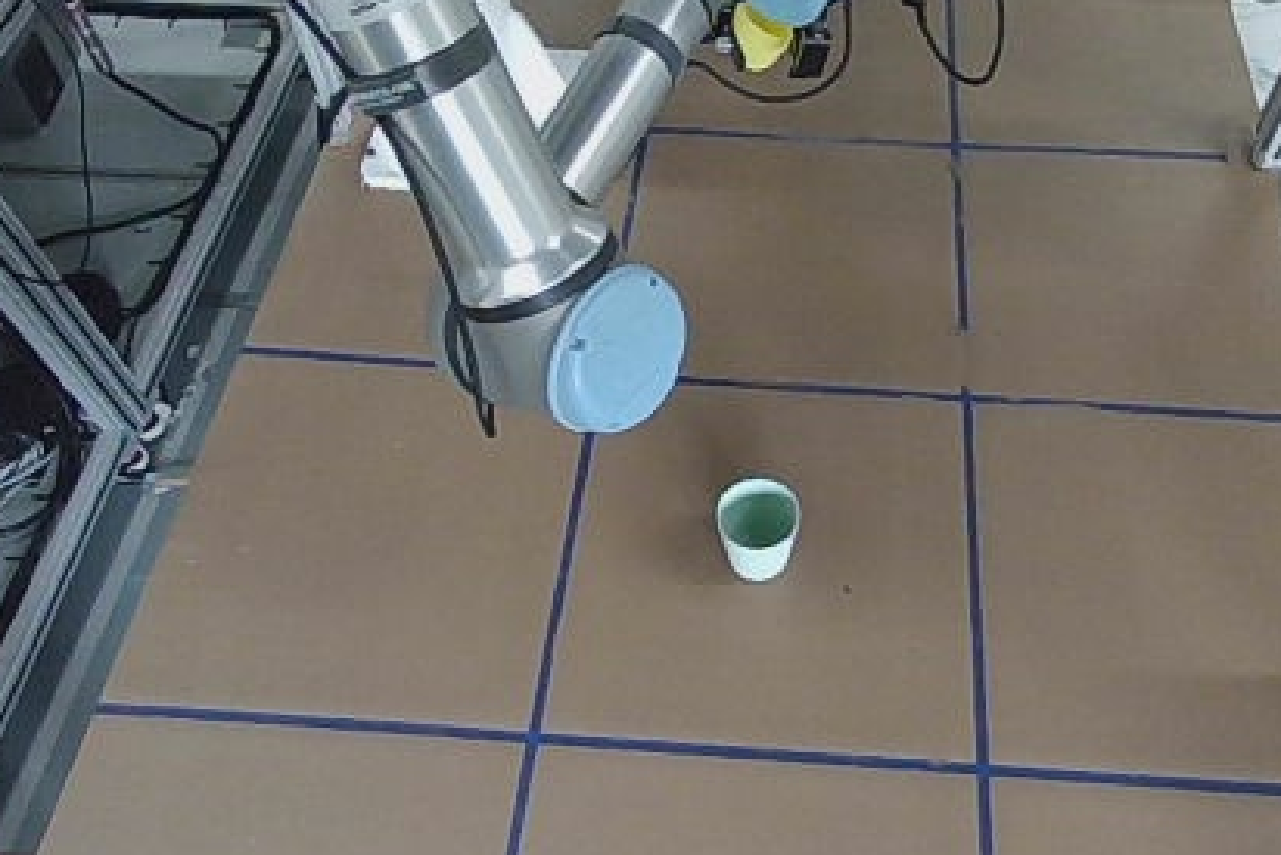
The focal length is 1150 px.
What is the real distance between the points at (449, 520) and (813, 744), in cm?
42.3
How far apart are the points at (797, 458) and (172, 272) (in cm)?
167.0
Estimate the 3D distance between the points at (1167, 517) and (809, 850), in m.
0.493
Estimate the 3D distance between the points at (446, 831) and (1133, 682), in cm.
62.6
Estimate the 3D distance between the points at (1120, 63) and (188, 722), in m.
1.369
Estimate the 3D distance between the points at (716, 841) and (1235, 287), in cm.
85.7
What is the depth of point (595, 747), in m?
1.019
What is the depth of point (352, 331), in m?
1.292
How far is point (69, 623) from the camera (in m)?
1.995
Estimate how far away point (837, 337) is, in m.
1.282
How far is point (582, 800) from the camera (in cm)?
99.0
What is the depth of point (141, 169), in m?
2.469
